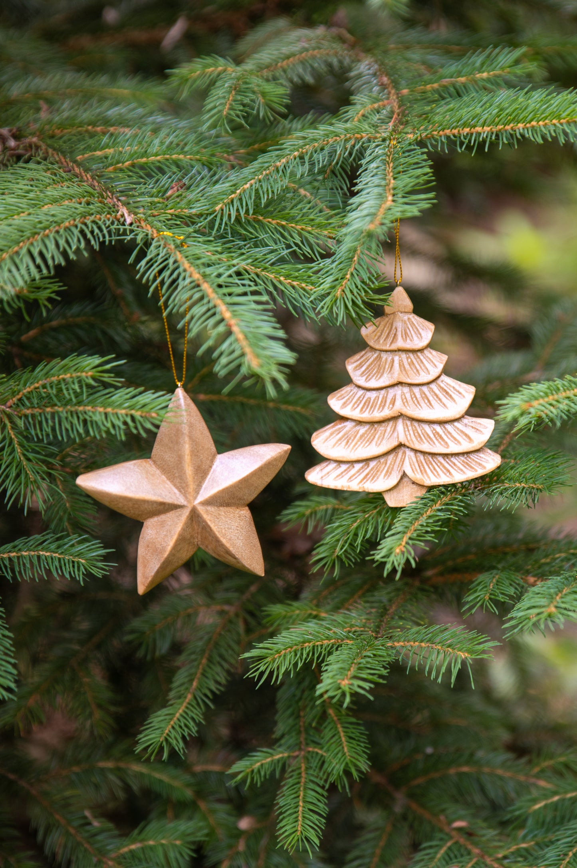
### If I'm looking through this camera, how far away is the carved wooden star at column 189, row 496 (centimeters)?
38.3 centimeters

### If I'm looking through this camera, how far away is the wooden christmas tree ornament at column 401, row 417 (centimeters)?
38.5 centimeters

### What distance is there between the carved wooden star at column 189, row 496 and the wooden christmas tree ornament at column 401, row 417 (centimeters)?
10.2 centimeters

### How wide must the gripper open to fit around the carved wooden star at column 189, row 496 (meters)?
0.092 meters

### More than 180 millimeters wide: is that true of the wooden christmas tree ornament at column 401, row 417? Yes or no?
no

